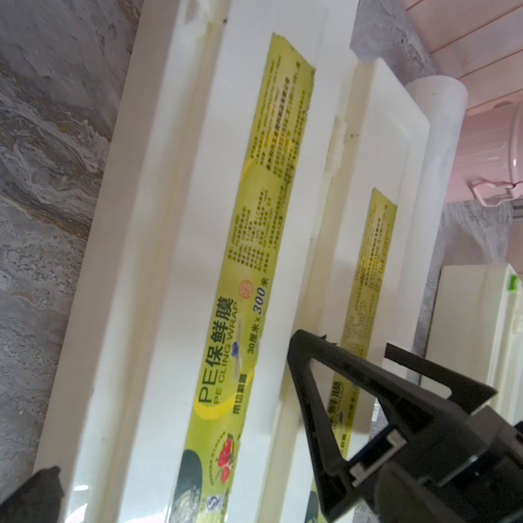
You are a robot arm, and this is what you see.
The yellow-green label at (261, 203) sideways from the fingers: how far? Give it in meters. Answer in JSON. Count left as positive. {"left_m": -0.020}
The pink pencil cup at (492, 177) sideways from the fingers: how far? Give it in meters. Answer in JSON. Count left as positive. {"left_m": -0.294}
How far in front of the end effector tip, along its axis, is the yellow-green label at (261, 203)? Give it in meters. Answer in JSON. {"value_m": 0.085}
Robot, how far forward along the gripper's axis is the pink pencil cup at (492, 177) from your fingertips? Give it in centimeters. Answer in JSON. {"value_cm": 29.7}
